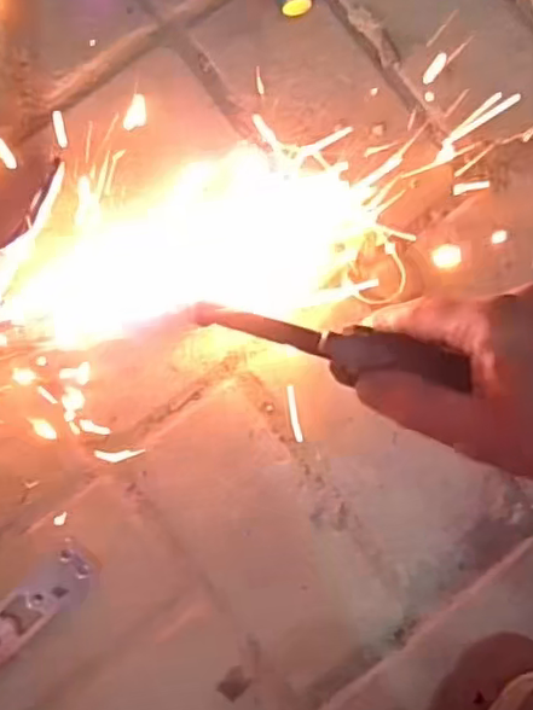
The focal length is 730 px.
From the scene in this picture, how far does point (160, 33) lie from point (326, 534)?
13.36 inches

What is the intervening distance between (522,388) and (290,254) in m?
0.210

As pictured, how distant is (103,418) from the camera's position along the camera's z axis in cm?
44.8

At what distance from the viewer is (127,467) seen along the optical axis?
0.452m

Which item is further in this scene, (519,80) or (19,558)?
(519,80)

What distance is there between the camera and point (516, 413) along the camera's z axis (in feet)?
0.997

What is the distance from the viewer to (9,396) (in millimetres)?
437

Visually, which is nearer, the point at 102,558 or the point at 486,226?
the point at 102,558

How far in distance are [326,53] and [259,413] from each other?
23.9 centimetres

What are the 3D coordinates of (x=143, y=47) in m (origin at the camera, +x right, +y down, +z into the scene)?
(-0.081, -0.198, 0.470)

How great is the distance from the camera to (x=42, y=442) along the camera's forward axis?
0.443 metres

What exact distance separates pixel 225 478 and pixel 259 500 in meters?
0.026

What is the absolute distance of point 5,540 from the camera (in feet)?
1.431

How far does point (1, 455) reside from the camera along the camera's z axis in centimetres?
43.8

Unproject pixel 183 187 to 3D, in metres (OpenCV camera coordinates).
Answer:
(-0.054, -0.105, 0.460)

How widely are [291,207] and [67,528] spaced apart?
0.248 meters

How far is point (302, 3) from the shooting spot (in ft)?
1.548

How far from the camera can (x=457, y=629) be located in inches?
19.00

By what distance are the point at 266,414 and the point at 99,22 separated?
27.2 centimetres

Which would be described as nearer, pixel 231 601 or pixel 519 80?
pixel 231 601

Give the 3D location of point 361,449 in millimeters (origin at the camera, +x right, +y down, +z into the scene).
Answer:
(59, 61, 475)
